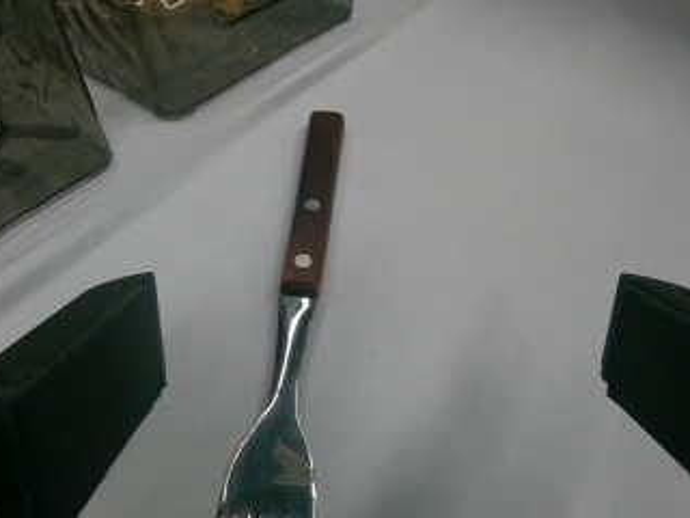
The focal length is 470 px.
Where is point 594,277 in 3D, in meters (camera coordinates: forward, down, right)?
(0.176, 0.007, 0.093)

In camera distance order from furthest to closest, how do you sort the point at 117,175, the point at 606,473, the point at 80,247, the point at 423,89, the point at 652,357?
1. the point at 423,89
2. the point at 117,175
3. the point at 80,247
4. the point at 606,473
5. the point at 652,357

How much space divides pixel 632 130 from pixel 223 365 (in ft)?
0.742

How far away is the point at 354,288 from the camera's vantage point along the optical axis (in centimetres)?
16.6

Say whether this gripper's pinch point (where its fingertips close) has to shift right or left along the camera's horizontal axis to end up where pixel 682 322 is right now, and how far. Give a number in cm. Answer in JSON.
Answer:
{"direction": "right", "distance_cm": 4.2}

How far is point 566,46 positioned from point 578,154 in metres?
0.108

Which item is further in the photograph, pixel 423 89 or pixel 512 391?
pixel 423 89

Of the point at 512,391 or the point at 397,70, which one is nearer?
the point at 512,391

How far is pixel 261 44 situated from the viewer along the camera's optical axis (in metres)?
0.238

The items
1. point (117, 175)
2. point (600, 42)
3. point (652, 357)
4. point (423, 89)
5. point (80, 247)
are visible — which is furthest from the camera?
point (600, 42)

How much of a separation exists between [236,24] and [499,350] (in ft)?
0.602

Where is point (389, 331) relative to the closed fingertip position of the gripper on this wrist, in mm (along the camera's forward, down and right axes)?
(43, 17, 7)

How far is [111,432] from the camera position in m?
0.073

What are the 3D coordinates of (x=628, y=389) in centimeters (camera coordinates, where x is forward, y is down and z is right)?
(8.1, 2.2, 4.9)

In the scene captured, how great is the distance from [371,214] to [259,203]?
45 millimetres

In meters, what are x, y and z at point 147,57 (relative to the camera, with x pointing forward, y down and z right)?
(0.194, -0.085, -0.083)

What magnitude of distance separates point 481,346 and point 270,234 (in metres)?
0.086

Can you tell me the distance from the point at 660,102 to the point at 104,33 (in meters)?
0.281

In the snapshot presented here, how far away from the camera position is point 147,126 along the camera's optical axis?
0.215 metres

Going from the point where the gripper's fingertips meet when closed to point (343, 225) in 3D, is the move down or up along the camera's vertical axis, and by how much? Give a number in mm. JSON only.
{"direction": "up", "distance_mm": 21}

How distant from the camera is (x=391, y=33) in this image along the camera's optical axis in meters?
0.283

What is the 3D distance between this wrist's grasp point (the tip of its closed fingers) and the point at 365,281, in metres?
0.055

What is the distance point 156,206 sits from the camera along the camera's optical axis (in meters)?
0.185

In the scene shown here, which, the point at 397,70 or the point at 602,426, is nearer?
the point at 602,426

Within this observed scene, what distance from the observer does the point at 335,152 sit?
0.196 metres

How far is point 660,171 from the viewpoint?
8.55 inches

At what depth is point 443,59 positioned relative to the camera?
10.57 inches
